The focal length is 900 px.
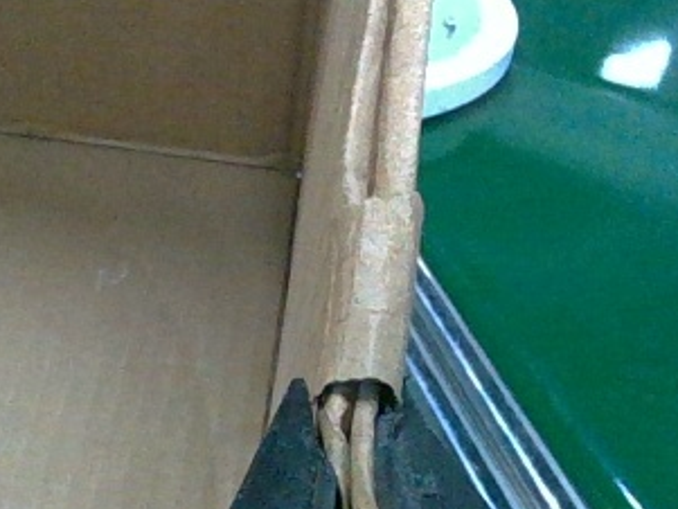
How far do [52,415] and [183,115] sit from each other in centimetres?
11.4

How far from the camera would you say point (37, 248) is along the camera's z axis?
0.313m

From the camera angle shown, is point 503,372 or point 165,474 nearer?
point 165,474

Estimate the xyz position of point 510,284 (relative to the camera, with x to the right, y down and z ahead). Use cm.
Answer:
(12.2, 2.1, 66.8)

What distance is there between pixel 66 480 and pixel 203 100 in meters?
0.135

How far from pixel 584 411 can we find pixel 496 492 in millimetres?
93

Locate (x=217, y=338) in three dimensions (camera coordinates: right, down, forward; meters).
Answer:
(-0.041, 0.028, 0.300)

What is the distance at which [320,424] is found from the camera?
88mm

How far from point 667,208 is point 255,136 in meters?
0.543

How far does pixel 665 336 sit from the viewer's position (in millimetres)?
642

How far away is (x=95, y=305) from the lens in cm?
30.3

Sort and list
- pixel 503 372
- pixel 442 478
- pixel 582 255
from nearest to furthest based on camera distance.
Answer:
pixel 442 478
pixel 503 372
pixel 582 255

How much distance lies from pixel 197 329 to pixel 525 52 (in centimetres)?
79.2

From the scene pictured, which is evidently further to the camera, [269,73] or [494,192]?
[494,192]

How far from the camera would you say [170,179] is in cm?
33.4

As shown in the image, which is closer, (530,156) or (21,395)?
(21,395)

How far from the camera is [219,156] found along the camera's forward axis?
34.0 cm

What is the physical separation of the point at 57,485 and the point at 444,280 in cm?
43.1

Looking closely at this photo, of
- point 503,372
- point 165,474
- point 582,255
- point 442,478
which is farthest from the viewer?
point 582,255

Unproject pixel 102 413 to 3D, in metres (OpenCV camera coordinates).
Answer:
(-0.074, 0.050, 0.281)

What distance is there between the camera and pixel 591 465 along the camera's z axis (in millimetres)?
541

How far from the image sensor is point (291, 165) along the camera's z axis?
33.7cm

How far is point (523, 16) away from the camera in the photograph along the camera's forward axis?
1.091 metres
